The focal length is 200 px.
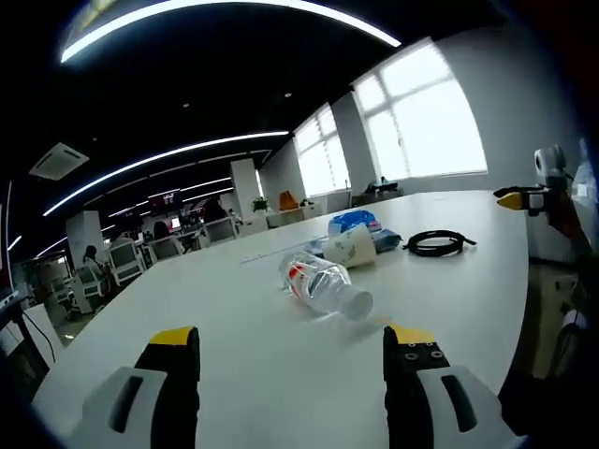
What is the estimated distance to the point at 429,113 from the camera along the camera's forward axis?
5.704ft

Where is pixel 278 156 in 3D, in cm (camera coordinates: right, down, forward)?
(-59.5, -228.2, 542.3)

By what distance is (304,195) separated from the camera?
16.416 feet

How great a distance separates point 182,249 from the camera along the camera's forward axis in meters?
2.432

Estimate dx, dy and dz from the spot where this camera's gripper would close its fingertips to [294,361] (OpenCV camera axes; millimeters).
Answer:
(-2, 72, 40)

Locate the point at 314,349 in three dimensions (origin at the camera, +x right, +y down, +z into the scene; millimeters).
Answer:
(16, 116, 177)

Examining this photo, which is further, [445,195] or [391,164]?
[391,164]

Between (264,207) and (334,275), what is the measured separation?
3884mm

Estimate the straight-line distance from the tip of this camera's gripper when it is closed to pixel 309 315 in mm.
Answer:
130

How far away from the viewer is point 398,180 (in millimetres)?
2573

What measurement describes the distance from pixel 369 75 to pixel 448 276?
11.179 feet

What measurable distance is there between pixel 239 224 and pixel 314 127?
2838 mm

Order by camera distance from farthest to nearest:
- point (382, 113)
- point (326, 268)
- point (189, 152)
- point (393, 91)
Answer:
point (189, 152)
point (382, 113)
point (393, 91)
point (326, 268)

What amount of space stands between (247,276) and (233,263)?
0.156 m

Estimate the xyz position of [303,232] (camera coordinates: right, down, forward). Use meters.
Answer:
(0.020, -0.011, 0.826)

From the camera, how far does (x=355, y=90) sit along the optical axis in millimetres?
2627

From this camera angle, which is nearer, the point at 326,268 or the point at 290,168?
the point at 326,268

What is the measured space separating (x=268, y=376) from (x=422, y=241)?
16.34 inches

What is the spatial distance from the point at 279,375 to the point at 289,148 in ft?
17.764

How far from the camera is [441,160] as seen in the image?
1867 millimetres

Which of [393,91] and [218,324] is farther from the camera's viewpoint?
[393,91]

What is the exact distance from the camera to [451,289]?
198 mm

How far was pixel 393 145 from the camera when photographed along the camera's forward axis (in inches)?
96.69

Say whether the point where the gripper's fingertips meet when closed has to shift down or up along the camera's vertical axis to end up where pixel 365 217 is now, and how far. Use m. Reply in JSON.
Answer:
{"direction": "up", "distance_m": 0.104}

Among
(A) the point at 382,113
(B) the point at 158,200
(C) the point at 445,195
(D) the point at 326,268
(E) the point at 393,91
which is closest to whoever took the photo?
(D) the point at 326,268

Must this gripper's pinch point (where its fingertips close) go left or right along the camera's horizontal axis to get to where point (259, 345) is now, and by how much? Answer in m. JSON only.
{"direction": "left", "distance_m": 0.042}

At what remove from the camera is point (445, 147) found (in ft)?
5.727
